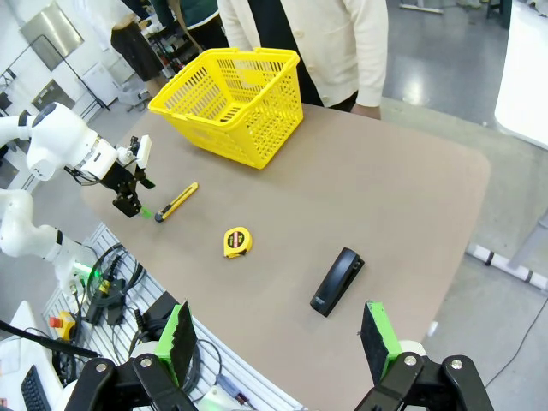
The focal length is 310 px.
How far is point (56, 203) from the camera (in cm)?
296.0
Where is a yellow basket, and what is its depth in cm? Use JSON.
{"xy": [233, 102], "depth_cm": 90.8}
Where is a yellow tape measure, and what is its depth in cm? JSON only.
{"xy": [238, 241], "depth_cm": 62.9}
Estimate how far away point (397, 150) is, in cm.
62.6
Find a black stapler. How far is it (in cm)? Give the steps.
Pixel: (347, 265)
Edges: (317, 310), (356, 252)
Size in pixels = sqrt((356 - 317)**2 + (310 - 252)**2) = 70 px
Actual size ~ 11.3 cm
Depth = focal length * actual size / size in pixels = 310 * 11.3 / 70 = 50.0 cm
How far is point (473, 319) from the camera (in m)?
1.142
